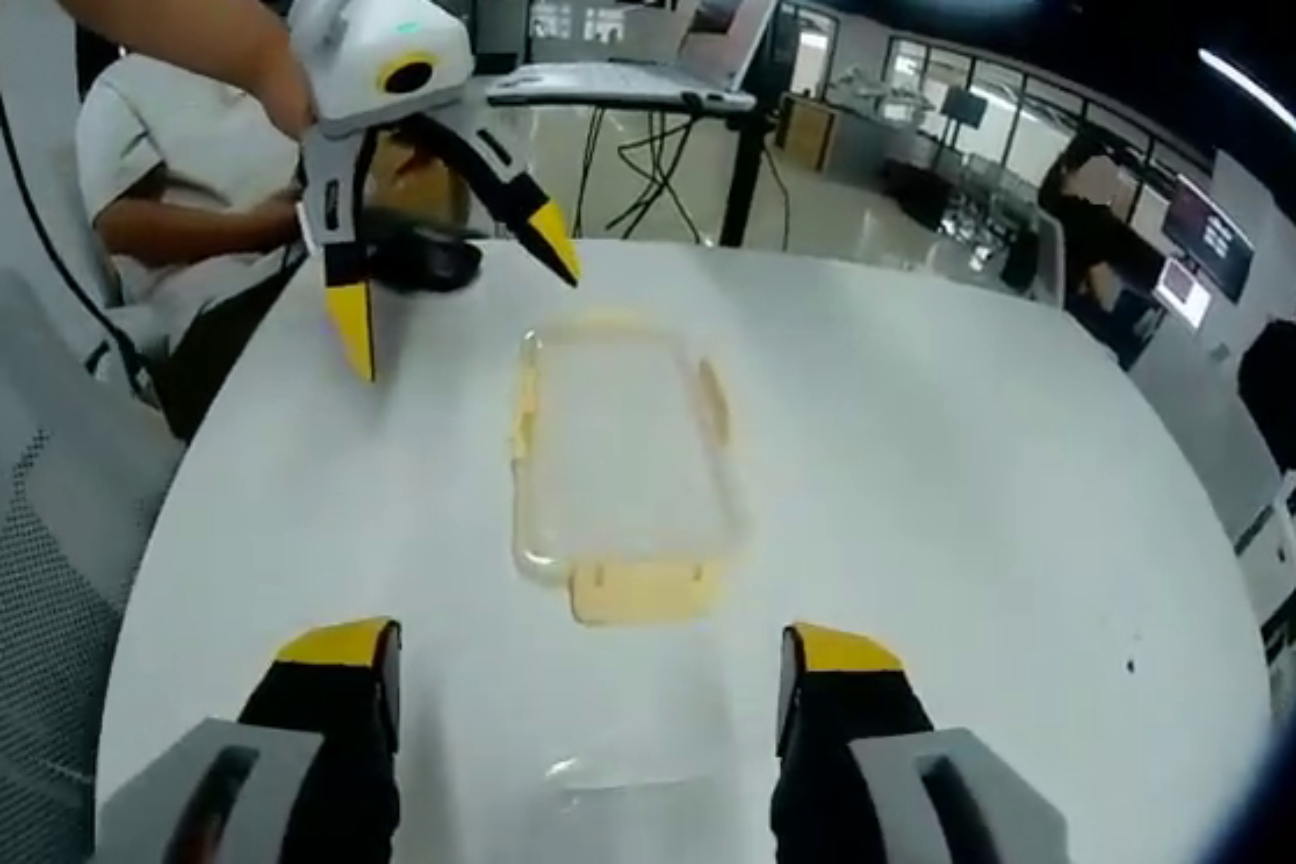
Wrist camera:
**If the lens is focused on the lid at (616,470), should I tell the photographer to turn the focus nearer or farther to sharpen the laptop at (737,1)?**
farther

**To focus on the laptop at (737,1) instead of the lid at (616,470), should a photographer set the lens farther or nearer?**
farther

